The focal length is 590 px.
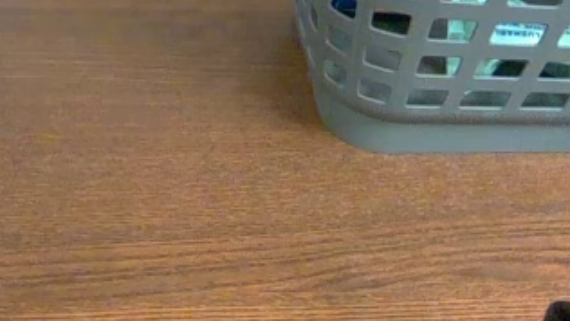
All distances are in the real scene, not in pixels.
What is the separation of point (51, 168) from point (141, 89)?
0.297 feet

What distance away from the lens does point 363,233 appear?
0.320 metres

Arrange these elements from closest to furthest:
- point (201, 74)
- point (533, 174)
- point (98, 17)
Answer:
1. point (533, 174)
2. point (201, 74)
3. point (98, 17)

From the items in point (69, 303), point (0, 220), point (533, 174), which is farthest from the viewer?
point (533, 174)

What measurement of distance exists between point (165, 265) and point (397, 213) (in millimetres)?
132

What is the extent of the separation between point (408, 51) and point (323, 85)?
2.87 inches

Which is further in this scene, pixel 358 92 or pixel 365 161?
pixel 365 161

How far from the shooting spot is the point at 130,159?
0.340 metres

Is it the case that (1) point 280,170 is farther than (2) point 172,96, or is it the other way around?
(2) point 172,96

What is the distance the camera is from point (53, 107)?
367mm

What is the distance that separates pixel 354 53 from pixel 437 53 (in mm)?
43

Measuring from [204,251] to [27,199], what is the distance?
10.1 centimetres

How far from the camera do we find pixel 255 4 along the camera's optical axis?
0.495 m

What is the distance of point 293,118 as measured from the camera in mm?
386

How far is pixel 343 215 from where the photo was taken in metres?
0.327

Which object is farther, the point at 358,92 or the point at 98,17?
the point at 98,17

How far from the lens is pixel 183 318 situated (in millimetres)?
269

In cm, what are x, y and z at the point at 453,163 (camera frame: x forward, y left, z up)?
(37.0, -10.4, -0.1)

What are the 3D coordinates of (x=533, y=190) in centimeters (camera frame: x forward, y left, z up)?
(36.0, -14.8, -1.7)

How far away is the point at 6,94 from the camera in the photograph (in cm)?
37.1

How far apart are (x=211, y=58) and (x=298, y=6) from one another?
0.074 meters

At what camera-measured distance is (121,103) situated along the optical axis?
378 millimetres

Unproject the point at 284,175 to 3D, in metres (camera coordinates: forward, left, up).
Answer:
(0.345, 0.001, -0.009)
